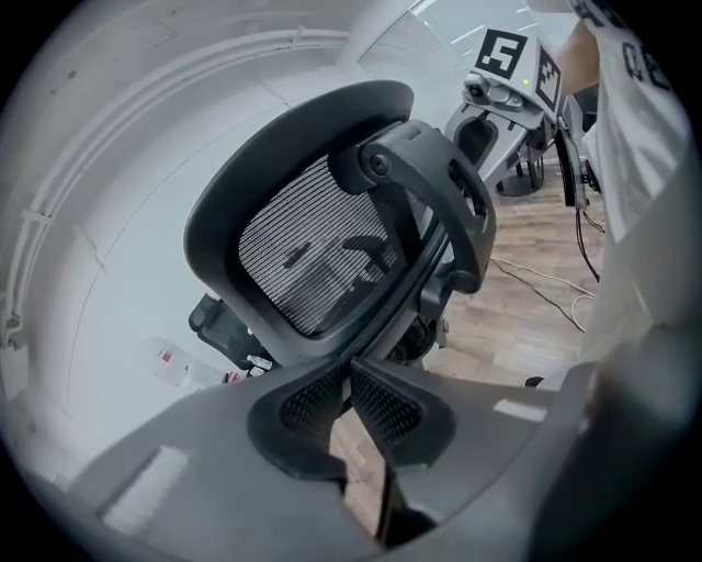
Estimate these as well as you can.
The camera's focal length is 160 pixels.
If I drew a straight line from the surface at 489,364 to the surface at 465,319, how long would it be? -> About 32.6 centimeters.
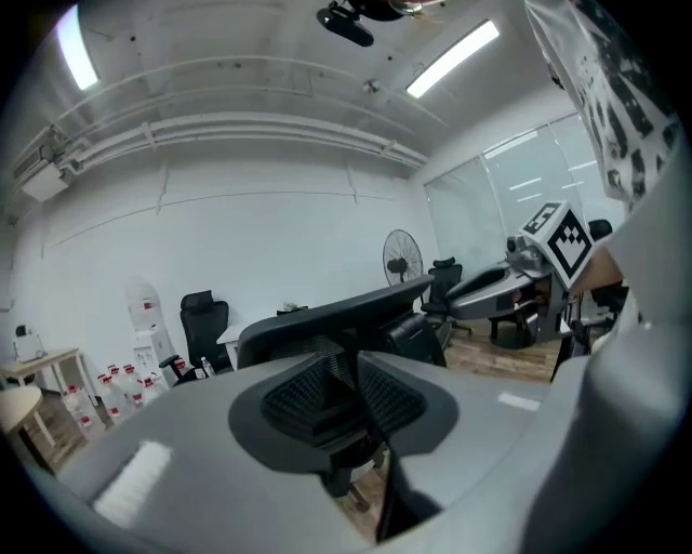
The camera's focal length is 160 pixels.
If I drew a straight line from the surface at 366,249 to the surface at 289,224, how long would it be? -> About 111.6 centimeters.
